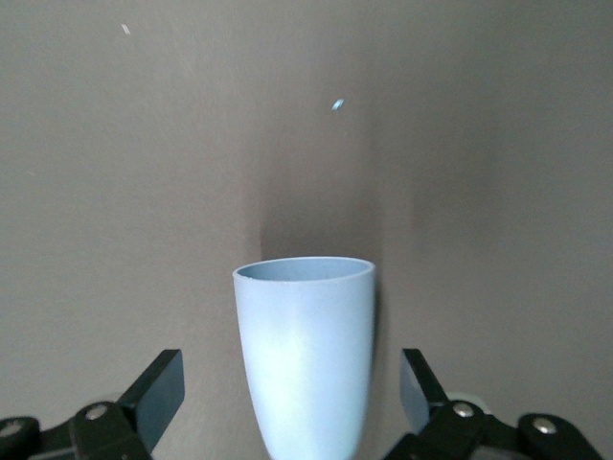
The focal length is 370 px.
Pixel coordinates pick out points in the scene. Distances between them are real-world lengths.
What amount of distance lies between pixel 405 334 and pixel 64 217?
243 millimetres

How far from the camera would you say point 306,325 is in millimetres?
171

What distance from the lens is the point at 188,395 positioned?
245mm

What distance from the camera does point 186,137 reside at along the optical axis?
25.1 centimetres

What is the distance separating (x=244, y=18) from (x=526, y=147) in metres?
0.216

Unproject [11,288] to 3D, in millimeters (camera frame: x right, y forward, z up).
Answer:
(-197, 243, -38)

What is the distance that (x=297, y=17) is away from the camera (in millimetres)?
257

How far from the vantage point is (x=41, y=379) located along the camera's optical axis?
24.2 cm

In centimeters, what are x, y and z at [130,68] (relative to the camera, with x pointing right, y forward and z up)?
(-12.2, 25.2, 11.2)

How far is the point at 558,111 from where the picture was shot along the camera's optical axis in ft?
0.855

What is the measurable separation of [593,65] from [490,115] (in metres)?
0.083

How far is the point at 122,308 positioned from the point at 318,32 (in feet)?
0.758

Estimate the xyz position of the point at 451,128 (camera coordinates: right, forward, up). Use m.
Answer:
(0.099, 0.258, 0.072)

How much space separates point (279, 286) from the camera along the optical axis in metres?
0.170

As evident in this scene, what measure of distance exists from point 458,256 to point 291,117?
0.149m

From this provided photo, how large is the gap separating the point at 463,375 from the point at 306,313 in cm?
14.7

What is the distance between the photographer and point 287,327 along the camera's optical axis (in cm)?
17.2

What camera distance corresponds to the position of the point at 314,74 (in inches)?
10.06
